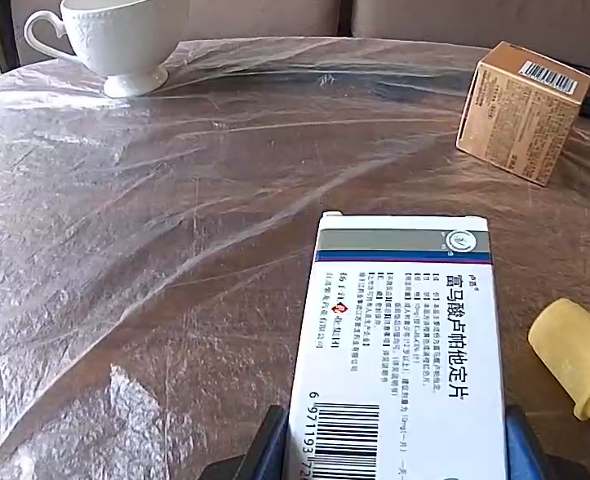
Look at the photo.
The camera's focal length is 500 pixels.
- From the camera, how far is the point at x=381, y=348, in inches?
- About 4.5 in.
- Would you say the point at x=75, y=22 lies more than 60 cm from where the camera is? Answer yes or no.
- No
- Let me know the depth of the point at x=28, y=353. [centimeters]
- I'd say 17.8 cm.
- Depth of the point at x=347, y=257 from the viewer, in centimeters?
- Estimated at 13.4 cm.
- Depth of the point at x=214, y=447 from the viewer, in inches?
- Estimated at 6.0 in.
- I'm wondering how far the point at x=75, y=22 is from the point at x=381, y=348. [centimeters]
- It's about 25.6 cm.
